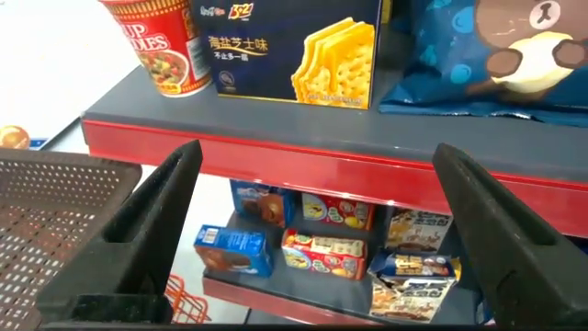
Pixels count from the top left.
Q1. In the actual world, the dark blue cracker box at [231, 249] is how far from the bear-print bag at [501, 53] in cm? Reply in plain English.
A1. That's roughly 49.3 centimetres.

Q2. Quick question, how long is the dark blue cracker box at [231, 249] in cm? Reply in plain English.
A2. About 14.9 centimetres, I think.

